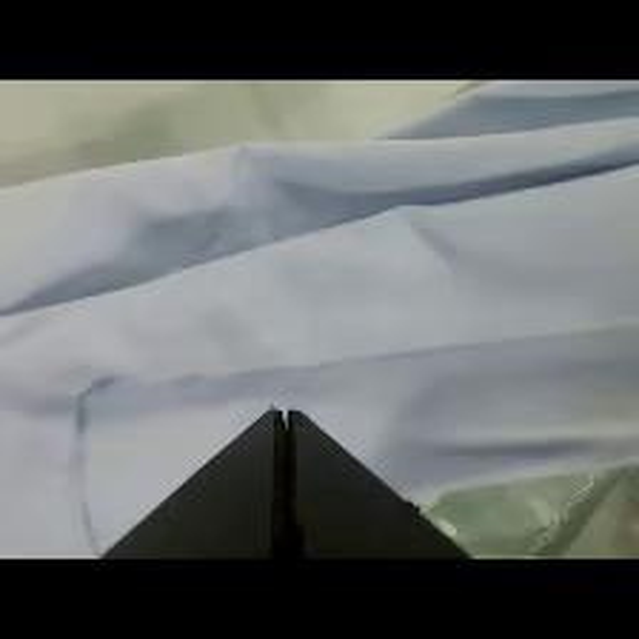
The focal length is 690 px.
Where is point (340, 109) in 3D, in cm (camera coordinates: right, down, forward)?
(2.1, -10.9, 33.7)

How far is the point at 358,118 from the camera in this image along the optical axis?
34.1 cm

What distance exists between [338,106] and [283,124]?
0.106 feet

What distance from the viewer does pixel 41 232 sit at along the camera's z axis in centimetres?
26.9

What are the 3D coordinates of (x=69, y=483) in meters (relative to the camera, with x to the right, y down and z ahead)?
(-0.091, 0.062, 0.275)

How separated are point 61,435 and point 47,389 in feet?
0.064

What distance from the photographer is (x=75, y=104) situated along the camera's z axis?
28.0 centimetres

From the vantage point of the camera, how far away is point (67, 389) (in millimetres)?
274

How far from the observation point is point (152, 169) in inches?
11.40

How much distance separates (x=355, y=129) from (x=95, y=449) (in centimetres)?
19.5

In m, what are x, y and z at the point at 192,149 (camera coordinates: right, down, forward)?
(-0.046, -0.080, 0.301)

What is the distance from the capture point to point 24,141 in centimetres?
27.0

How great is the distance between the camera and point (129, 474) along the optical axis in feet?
0.938

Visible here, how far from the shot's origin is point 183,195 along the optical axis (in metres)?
0.294

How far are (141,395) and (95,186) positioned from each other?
0.088m

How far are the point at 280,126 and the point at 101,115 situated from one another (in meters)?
0.083

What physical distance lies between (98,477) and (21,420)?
3.9 cm

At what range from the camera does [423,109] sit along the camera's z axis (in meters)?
0.357
